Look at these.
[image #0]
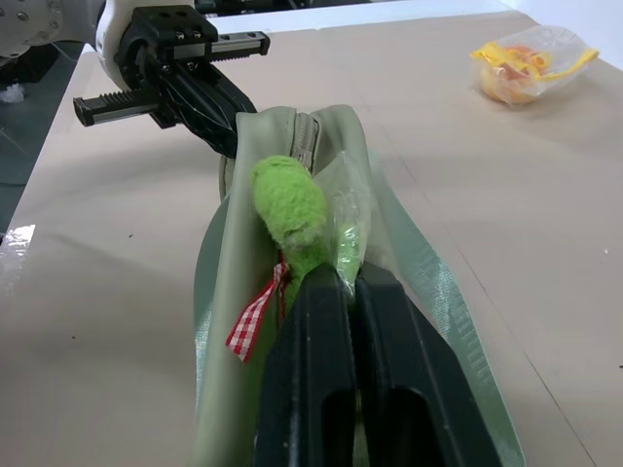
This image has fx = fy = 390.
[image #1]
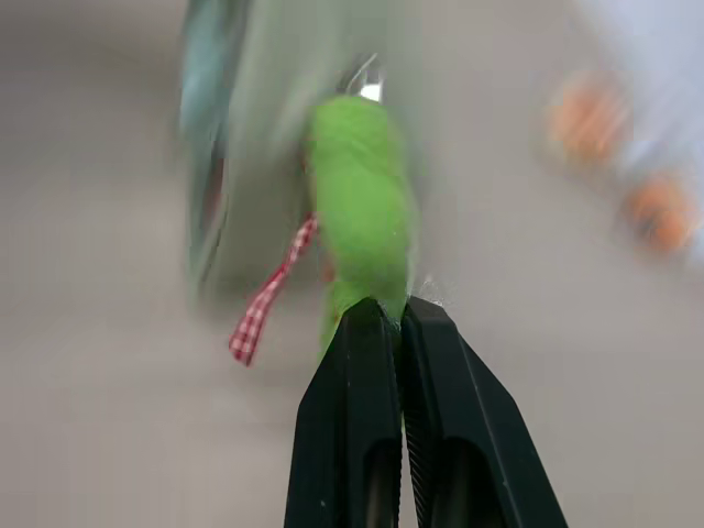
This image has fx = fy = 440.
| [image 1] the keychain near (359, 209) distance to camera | 9.9 centimeters |
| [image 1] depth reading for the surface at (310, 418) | 6.5 centimeters |
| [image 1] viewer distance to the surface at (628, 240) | 43.8 centimeters |
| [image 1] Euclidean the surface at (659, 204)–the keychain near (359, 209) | 46.3 centimeters |
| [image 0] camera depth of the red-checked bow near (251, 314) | 9.0 centimeters |
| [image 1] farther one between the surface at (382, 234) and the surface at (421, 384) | the surface at (382, 234) |
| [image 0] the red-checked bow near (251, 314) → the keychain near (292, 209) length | 2.8 centimeters |
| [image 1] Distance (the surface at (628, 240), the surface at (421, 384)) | 46.6 centimeters |
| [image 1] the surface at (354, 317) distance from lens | 8.1 centimeters |
